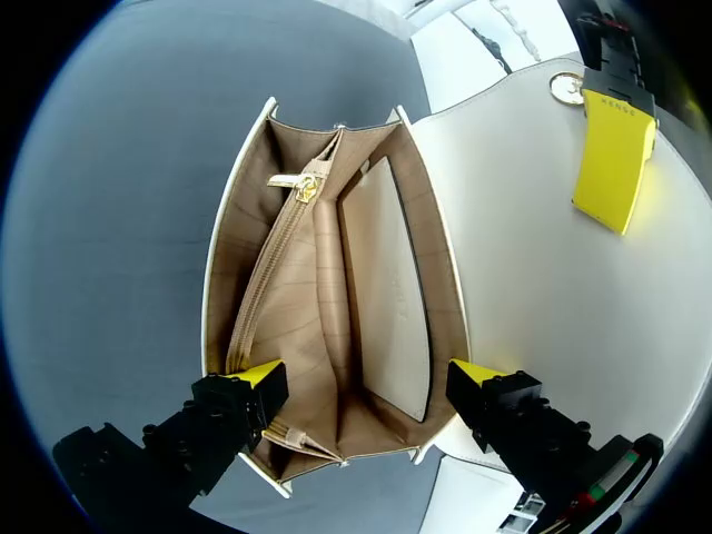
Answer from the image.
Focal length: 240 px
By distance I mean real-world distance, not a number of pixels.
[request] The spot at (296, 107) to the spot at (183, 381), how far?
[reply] Around 27.5 cm.
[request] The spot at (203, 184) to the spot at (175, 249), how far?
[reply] Around 5.7 cm.
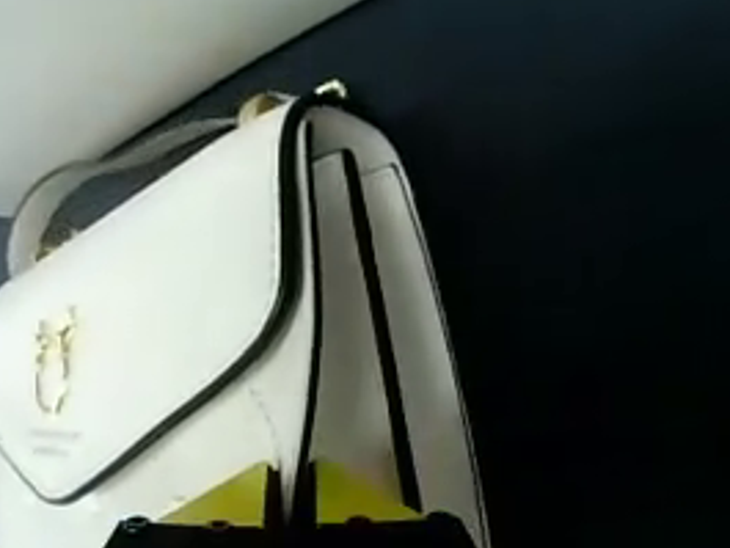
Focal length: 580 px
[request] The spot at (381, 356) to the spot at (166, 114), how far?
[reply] Around 14.3 cm.
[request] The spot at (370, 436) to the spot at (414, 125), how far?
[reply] Around 8.6 cm.
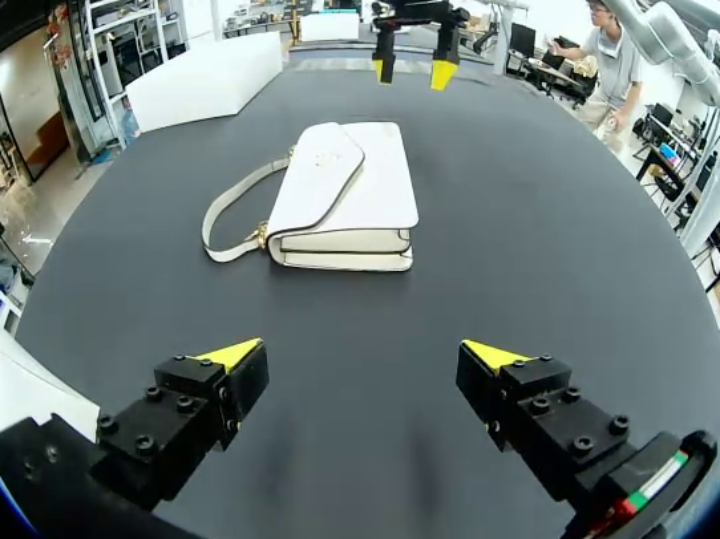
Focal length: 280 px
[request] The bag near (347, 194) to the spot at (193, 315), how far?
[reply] Around 19.4 cm.
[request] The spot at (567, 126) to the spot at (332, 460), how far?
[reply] Around 92.9 cm.
